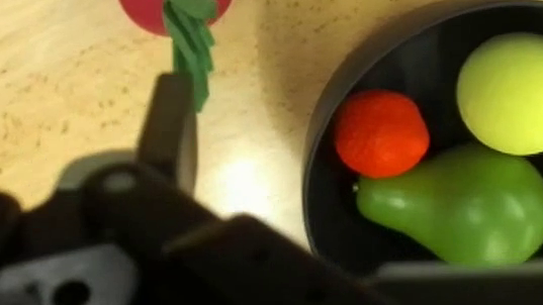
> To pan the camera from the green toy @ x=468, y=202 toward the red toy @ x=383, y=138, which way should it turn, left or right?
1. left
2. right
1. left
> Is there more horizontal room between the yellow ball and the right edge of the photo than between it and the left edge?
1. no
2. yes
1. no
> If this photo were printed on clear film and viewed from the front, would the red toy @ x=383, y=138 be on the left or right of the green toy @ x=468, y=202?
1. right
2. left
2. left
